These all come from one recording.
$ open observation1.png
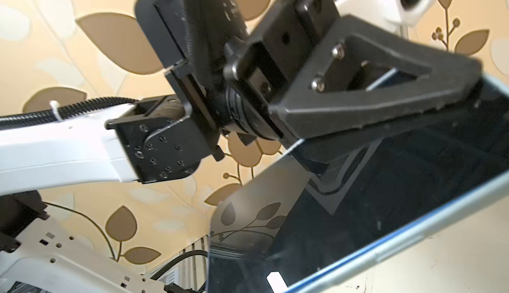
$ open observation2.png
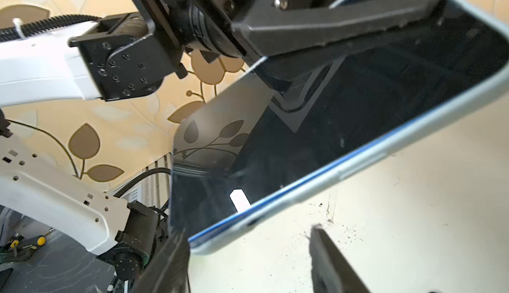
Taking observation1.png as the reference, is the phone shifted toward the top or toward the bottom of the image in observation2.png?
toward the top
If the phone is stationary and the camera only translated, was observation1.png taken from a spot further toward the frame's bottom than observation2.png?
no
